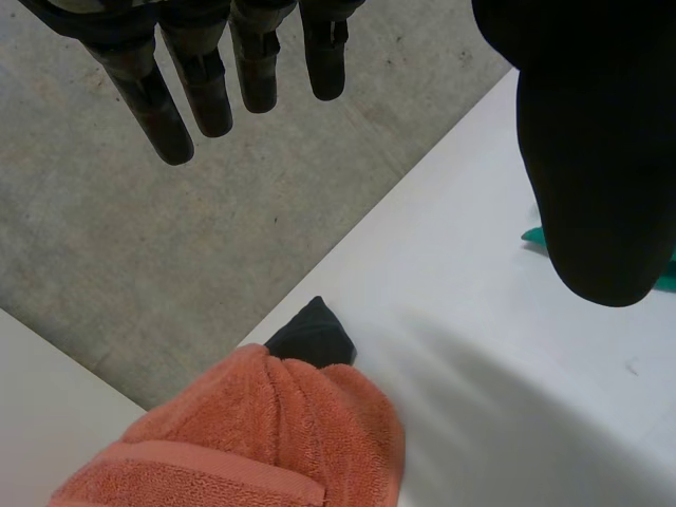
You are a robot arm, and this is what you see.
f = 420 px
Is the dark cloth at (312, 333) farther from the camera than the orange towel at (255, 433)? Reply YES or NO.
YES
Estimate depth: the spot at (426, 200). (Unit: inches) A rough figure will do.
21 in
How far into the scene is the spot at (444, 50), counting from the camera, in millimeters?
683 mm
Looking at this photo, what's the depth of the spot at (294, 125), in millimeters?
642 mm
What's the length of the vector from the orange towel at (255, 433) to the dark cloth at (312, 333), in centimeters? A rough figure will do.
12 cm
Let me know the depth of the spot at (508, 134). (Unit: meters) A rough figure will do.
0.50 m
